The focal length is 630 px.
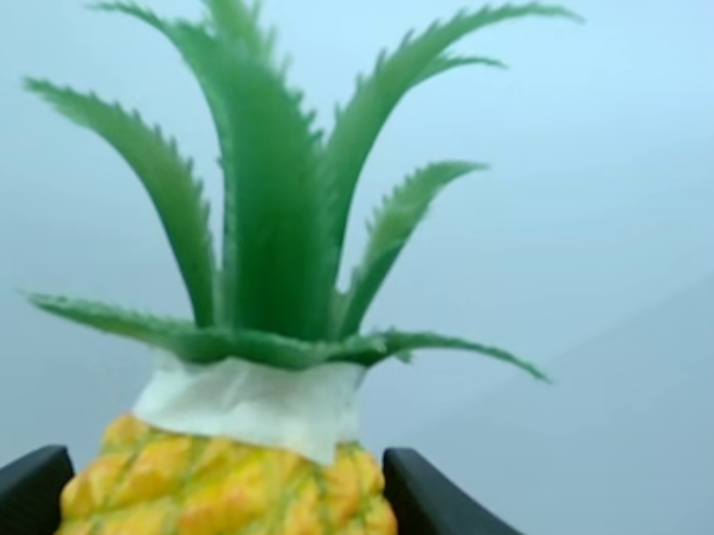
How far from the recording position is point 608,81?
0.383 metres

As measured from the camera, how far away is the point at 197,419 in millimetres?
96

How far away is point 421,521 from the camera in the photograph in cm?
9.4

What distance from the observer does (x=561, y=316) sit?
388 mm

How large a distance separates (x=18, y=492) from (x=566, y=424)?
0.357m

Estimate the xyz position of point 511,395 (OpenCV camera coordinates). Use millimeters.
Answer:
(94, 79, 388)

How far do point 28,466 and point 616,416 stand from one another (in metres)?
0.373

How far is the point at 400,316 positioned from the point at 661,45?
0.220 metres

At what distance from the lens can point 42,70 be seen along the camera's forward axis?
1.125 ft

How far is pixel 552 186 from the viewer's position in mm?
381

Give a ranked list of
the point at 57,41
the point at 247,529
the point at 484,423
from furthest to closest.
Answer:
the point at 484,423, the point at 57,41, the point at 247,529

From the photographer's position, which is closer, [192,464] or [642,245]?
[192,464]

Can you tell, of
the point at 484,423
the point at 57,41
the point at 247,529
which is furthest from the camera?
the point at 484,423

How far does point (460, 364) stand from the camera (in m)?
0.383

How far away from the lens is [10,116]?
0.335 metres

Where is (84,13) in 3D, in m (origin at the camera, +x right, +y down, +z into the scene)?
(-0.154, -0.143, 0.346)

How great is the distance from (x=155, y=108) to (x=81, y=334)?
0.450ft

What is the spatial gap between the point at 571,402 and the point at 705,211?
139 millimetres

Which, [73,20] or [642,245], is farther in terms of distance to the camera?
[642,245]

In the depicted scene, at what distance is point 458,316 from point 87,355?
0.721ft

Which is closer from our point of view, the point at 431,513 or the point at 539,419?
the point at 431,513

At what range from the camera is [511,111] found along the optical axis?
376 millimetres

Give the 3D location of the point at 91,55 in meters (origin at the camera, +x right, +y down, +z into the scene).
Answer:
(-0.150, -0.120, 0.346)
